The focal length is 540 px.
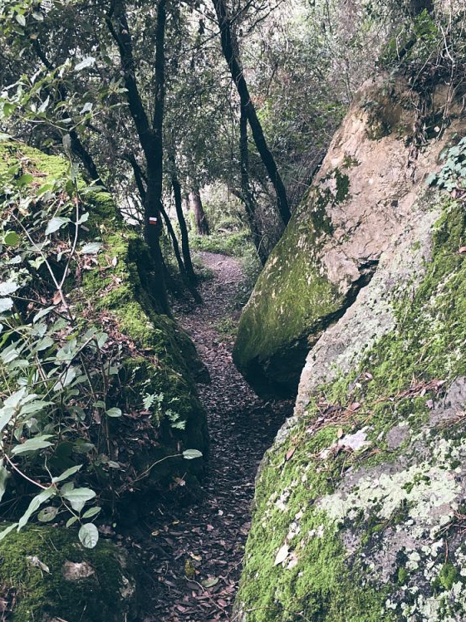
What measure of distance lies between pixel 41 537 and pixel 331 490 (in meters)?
1.75

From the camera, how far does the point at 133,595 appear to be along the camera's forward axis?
3368 millimetres

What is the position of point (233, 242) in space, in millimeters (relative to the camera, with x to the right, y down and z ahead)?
(34, -2774, 22076)

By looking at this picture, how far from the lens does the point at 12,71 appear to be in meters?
8.51

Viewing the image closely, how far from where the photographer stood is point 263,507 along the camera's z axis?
379 centimetres

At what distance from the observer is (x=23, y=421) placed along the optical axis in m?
3.23

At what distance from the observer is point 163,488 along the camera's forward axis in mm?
4416

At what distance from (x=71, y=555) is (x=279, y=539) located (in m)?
1.26

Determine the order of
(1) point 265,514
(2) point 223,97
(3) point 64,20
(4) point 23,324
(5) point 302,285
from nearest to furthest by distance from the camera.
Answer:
(1) point 265,514 < (4) point 23,324 < (5) point 302,285 < (3) point 64,20 < (2) point 223,97

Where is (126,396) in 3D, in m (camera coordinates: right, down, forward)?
(-0.89, 0.72, 4.52)

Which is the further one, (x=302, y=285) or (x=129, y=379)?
(x=302, y=285)

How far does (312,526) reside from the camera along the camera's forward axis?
3.10m

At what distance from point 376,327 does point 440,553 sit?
198 centimetres

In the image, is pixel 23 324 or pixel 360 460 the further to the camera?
pixel 23 324

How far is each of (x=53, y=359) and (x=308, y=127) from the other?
9.19 m

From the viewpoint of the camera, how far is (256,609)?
304 centimetres

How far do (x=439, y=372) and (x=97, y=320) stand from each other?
2.91 meters

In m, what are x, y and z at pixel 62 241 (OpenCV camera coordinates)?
(-1.59, -0.65, 5.09)

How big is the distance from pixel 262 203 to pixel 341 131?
6051 mm

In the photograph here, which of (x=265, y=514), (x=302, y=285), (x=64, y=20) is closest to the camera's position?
(x=265, y=514)

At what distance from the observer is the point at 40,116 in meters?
4.21

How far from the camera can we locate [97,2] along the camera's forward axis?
8133 mm

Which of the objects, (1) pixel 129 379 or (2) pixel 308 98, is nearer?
(1) pixel 129 379
